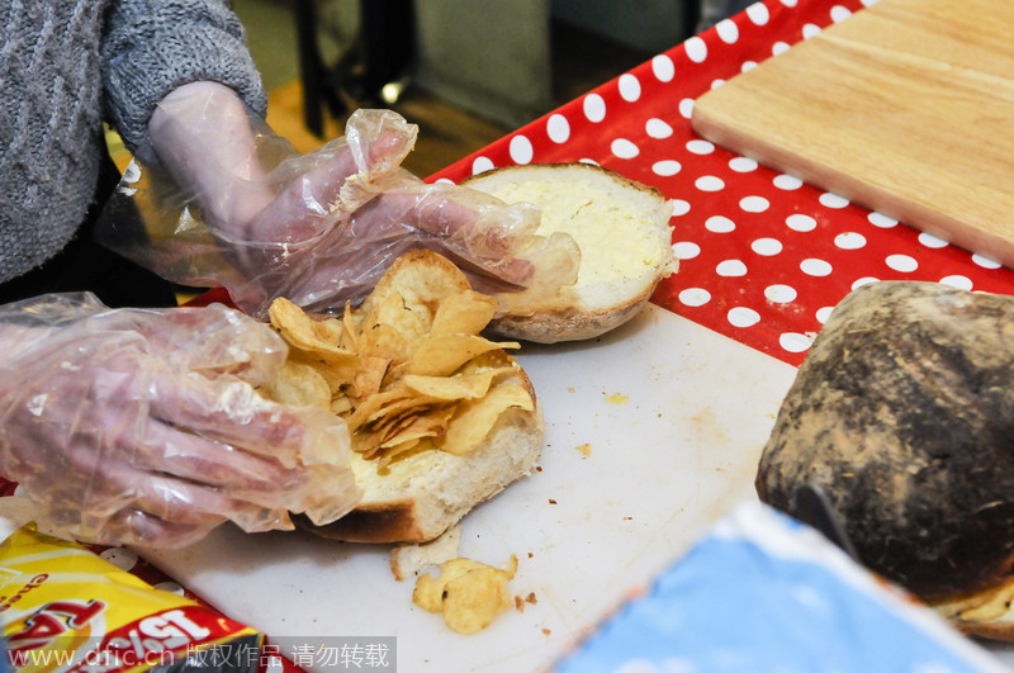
| depth to the pile of potato chips | 66.9 cm |
| the pile of potato chips grip opening | 10.6 cm |
